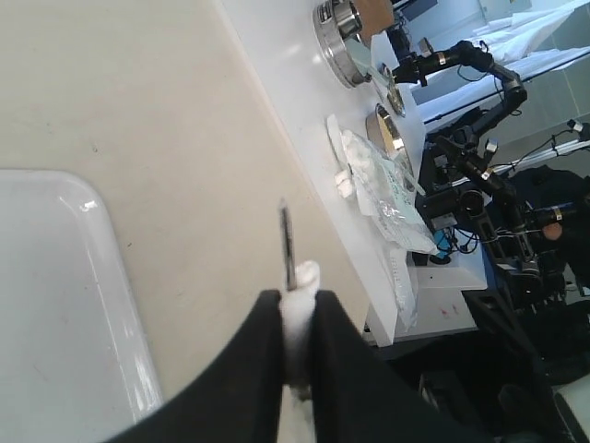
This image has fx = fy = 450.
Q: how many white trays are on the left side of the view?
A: There's one white tray, partly cut off by the frame.
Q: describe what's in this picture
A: A wrist camera looks down at a white table with a large beige board and a white tray on it, with metal pots and crumpled clear plastic packaging along the far side, black robot arms at the right, and a dark gripper at the bottom holding something whitish.
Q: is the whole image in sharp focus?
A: No, the gripper and what's at its tip are blurry, while the board and the things beyond it are fairly clear.
Q: Work out which of the spot at pixel 558,34 and the plastic bag at pixel 383,180 is closer to the camera.
A: The plastic bag at pixel 383,180.
